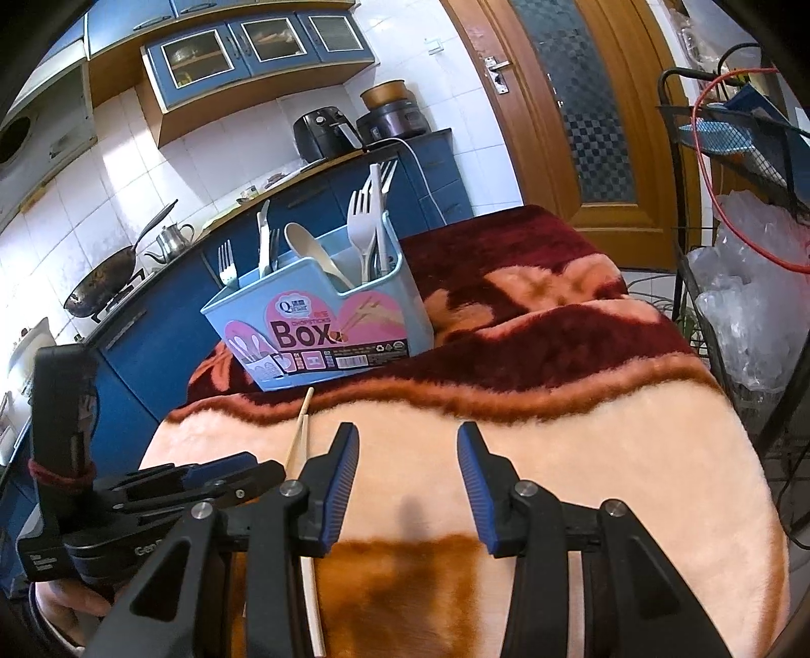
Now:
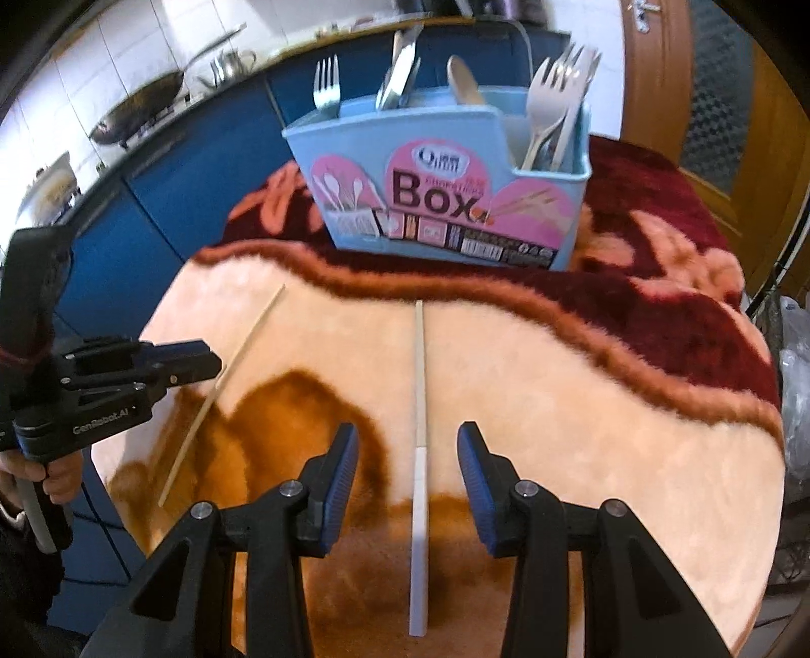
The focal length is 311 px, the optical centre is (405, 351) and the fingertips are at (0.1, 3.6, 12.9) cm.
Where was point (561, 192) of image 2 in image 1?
[381, 293]
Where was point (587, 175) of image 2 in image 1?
[397, 270]
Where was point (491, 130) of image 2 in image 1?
[313, 272]
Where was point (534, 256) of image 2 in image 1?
[391, 351]
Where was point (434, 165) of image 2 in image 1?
[291, 311]
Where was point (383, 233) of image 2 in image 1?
[284, 371]
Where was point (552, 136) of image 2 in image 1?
[376, 251]
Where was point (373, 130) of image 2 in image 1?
[250, 296]
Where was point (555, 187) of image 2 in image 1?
[374, 292]
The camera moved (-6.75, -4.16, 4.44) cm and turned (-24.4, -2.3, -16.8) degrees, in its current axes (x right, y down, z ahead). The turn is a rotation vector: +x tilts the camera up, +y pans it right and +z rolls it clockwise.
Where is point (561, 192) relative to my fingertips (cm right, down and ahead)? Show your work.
Same point in image 1: (381, 293)
Lens distortion: too large to triangulate
Depth ≈ 13.5 cm
Right of the camera ≈ 8.3 cm
Down from the camera ≈ -8.5 cm
Offset = (right, down, depth) - fingertips = (8.3, -8.5, 13.5) - (0.1, 3.6, 12.9) = (8.2, -12.1, 0.6) cm
Between the fingers? no
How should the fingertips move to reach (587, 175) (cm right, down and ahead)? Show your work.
Same point in image 1: (397, 270)
Lens distortion: too large to triangulate
Depth ≈ 12.4 cm
Right of the camera ≈ 9.6 cm
Down from the camera ≈ -9.3 cm
Offset = (right, down, depth) - fingertips = (9.6, -9.3, 12.4) - (0.1, 3.6, 12.9) = (9.5, -12.9, -0.5) cm
Between the fingers? no
